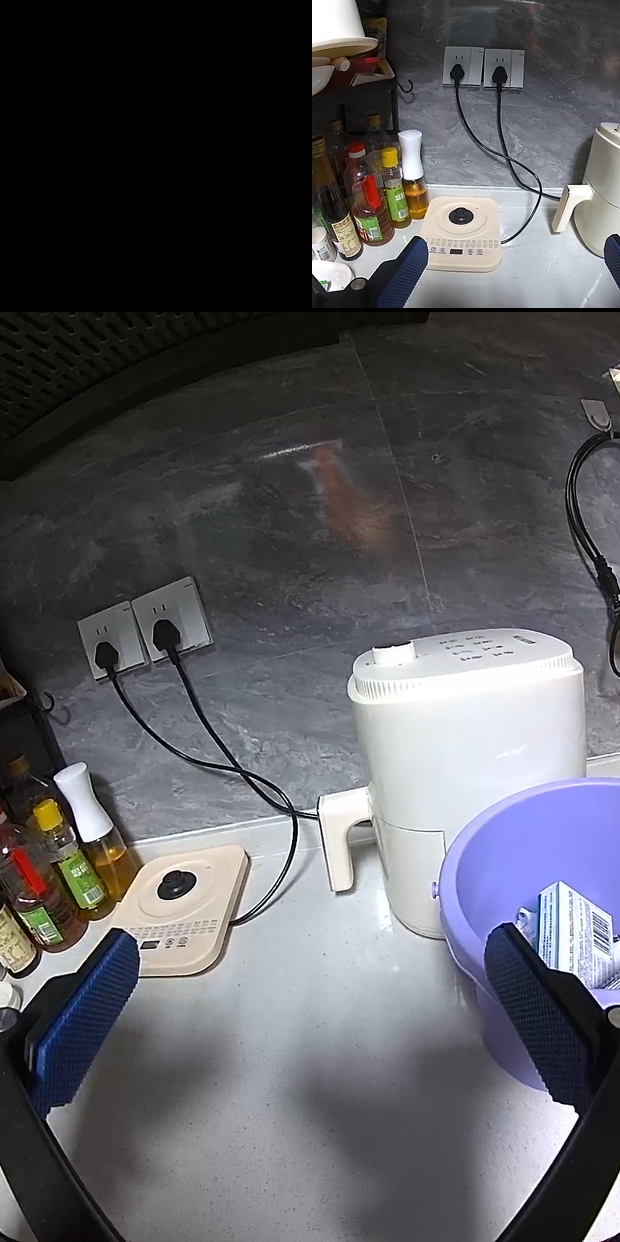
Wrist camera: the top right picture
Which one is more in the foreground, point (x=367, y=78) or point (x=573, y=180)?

point (x=367, y=78)

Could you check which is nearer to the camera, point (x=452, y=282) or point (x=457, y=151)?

point (x=452, y=282)

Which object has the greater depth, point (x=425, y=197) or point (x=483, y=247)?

point (x=425, y=197)

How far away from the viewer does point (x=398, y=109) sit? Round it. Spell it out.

fifty-two centimetres

